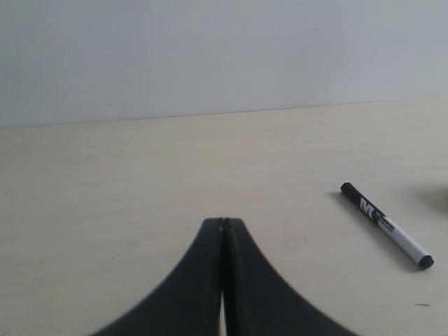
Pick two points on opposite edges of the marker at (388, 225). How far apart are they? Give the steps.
Actual size ≈ 14.3 cm
Edges: (343, 183), (430, 266)
Size in pixels = √((430 − 343)² + (266 − 183)²) = 120 px
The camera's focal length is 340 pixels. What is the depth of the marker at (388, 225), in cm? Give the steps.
Depth = focal length × actual size / size in pixels = 340 × 14.3 / 120 = 40.5 cm
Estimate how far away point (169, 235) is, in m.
0.392
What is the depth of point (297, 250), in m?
0.375
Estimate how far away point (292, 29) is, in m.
0.657
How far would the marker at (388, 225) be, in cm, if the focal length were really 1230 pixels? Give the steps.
Depth = focal length × actual size / size in pixels = 1230 × 14.3 / 120 = 146.6 cm
